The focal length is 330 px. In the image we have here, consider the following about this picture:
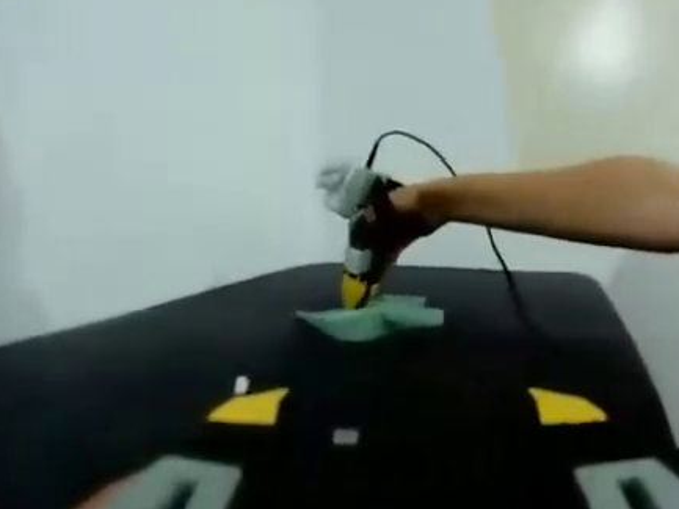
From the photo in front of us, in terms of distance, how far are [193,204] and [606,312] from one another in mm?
709

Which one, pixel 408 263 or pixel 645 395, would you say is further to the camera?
pixel 408 263

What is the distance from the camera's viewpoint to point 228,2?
1.812 ft

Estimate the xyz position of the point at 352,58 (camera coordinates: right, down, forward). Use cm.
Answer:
(1.1, -53.2, 78.8)

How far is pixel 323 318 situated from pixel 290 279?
337 mm

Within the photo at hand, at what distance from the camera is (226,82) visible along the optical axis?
610mm

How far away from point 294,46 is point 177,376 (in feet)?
2.68

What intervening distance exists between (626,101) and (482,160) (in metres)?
0.37

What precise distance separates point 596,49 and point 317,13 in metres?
0.77

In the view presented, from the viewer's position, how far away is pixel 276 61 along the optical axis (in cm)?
71.5

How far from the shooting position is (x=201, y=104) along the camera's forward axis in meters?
0.57

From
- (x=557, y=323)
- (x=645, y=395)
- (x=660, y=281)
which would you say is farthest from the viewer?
(x=660, y=281)

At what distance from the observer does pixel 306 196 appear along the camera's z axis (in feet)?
2.85

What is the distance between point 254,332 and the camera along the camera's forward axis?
1.298 feet

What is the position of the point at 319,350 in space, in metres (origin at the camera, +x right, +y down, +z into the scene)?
(-0.024, 0.100, 0.338)

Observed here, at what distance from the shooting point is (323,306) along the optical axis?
49.3cm

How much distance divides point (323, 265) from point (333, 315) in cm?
48.7

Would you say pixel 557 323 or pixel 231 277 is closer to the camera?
pixel 557 323

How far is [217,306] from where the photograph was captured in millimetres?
519

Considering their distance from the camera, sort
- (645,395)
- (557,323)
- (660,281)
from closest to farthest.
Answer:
1. (645,395)
2. (557,323)
3. (660,281)

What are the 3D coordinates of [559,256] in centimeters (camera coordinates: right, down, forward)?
(45.0, 0.8, 57.2)

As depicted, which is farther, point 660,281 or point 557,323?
point 660,281

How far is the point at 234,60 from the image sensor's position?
614mm
